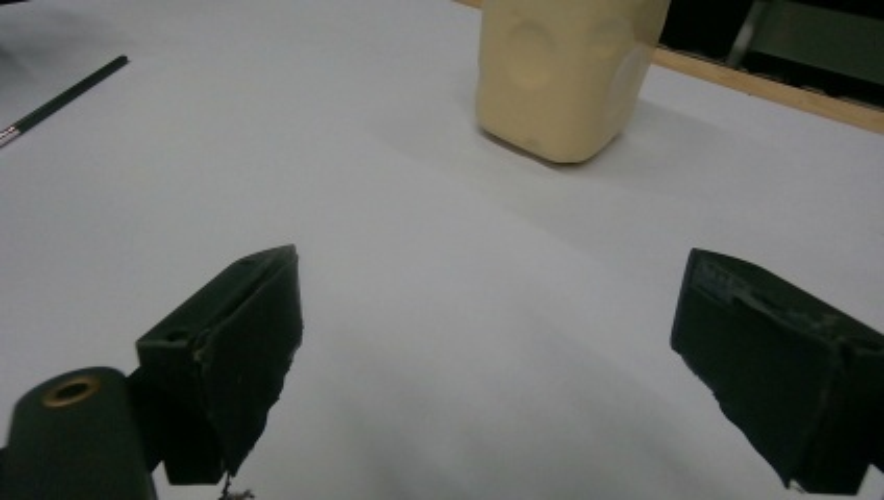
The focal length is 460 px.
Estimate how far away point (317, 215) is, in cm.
23.8
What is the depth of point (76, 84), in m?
0.329
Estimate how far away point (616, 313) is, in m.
0.196
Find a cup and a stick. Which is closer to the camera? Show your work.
Cup: pixel (563, 73), depth ≈ 22.9 cm
Stick: pixel (61, 98), depth ≈ 31.5 cm
Compare the depths: 22.9 < 31.5
Answer: cup
